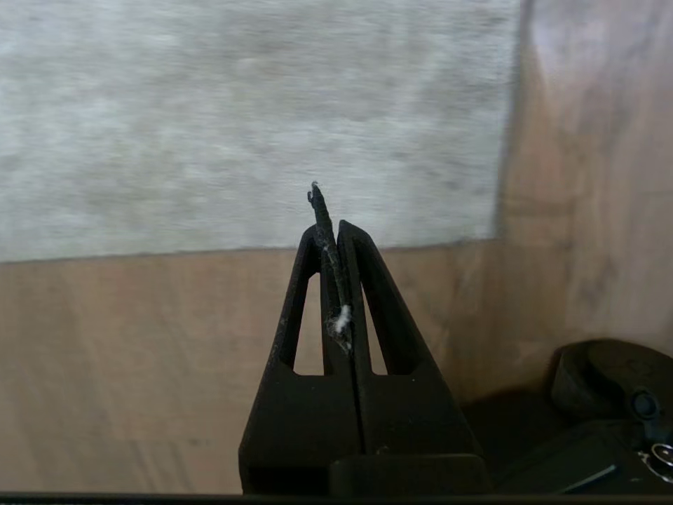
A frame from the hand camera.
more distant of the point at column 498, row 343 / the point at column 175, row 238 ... the point at column 498, row 343
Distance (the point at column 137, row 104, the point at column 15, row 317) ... 12.5 inches
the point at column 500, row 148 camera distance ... 18.1 inches
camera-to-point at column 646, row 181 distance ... 19.4 inches
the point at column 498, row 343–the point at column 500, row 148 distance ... 9.4 inches
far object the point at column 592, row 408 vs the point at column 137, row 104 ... the point at column 592, row 408
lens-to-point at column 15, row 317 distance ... 20.6 inches
